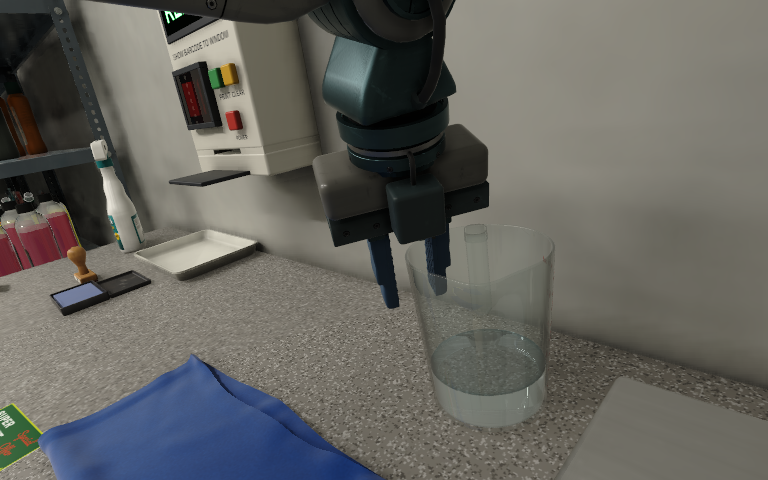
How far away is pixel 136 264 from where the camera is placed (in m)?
0.956

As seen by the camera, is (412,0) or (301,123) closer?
(412,0)

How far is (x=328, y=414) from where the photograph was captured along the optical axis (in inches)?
15.94

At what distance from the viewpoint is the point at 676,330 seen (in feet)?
1.283

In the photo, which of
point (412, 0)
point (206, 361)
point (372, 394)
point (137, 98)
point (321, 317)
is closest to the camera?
point (412, 0)

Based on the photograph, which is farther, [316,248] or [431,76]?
[316,248]

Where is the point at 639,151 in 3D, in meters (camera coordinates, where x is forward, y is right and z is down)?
(0.364, 0.216, -0.075)

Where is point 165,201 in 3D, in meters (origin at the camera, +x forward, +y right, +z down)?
(1.225, -0.621, -0.109)

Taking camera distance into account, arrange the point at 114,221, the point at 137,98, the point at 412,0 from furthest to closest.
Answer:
1. the point at 137,98
2. the point at 114,221
3. the point at 412,0

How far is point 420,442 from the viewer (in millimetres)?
356

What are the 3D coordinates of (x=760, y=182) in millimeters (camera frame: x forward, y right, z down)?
(317, 277, -42)

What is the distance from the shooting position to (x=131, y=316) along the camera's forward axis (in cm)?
68.9

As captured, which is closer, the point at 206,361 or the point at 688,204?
the point at 688,204

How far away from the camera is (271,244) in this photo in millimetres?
872

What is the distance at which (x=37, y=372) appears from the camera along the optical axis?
562 millimetres

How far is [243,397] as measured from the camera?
0.441 m

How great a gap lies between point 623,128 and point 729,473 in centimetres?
27.5

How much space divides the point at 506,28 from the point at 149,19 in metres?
0.842

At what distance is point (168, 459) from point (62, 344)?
38.9cm

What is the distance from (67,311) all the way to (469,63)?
2.461 ft

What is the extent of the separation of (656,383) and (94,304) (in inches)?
33.01

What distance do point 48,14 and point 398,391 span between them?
1.528 metres

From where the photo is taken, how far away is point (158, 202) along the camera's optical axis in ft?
4.168
